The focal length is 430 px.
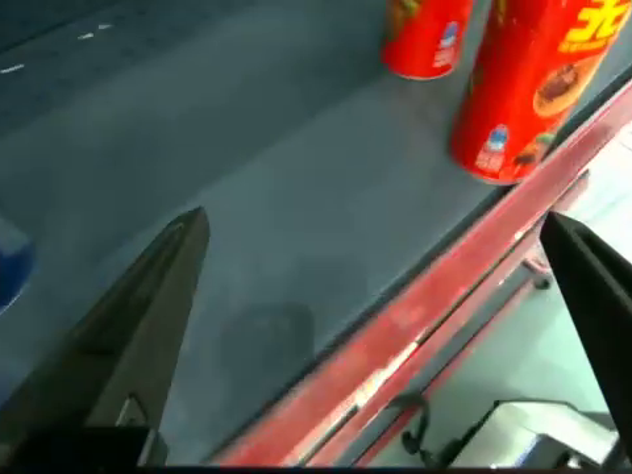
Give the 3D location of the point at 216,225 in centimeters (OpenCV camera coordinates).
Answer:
(-6.7, -0.7, 29.7)

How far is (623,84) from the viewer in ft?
1.13

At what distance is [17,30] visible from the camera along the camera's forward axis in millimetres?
313

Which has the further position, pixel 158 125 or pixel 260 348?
pixel 158 125

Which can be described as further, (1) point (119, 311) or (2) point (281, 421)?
(2) point (281, 421)

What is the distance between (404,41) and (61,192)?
27.9cm

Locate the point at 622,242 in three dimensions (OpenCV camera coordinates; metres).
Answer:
(0.991, 0.019, 1.331)

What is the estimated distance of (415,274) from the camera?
0.27 metres

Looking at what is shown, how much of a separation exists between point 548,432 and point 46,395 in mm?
1031

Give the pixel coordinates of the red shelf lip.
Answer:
(461, 312)

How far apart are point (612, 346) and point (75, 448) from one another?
0.10m

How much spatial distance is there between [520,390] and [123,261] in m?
1.10

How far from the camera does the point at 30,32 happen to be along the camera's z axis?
0.32 m

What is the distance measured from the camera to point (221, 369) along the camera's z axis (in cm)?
24.4

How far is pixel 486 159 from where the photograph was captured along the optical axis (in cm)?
28.8

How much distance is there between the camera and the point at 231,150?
334 millimetres

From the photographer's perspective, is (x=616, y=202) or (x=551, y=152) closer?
(x=551, y=152)

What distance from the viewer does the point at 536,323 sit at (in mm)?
1174
